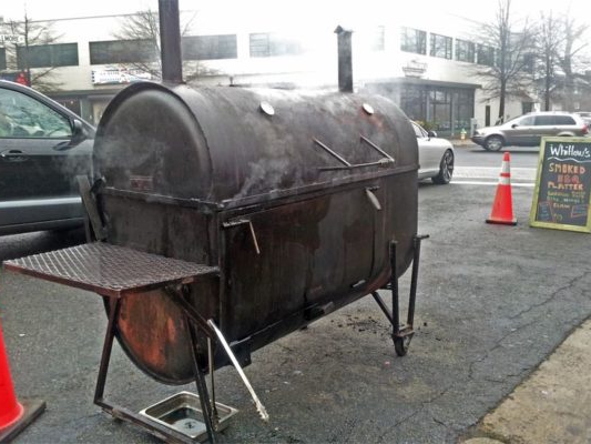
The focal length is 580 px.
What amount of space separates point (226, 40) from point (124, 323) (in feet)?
10.9

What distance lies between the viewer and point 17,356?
11.2 ft

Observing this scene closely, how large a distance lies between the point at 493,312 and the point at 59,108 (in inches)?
168

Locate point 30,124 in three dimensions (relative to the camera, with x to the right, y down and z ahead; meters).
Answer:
(-2.46, -0.90, 5.32)

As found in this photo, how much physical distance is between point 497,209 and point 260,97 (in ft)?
18.4

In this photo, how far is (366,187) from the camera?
9.78ft

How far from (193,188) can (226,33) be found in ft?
10.7

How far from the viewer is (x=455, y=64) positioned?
29953 mm

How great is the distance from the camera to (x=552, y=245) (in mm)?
6212

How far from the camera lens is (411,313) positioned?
3504mm

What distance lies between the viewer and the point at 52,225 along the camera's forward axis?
535 cm

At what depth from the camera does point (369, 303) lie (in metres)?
4.43

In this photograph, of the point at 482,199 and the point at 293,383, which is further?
the point at 482,199

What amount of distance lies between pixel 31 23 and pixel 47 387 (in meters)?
33.1

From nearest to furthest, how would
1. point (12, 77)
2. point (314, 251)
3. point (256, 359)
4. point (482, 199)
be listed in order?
point (314, 251)
point (256, 359)
point (482, 199)
point (12, 77)

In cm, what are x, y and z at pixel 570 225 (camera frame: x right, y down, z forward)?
(328, 5, 694)

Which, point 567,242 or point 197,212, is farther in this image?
point 567,242

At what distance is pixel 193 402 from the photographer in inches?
108

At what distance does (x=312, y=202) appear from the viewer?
2.63 m

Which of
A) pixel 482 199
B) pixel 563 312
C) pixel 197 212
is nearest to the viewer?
pixel 197 212

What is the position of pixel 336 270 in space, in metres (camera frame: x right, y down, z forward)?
(0.20, 0.24, 2.87)

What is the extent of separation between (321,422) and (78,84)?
35914 millimetres
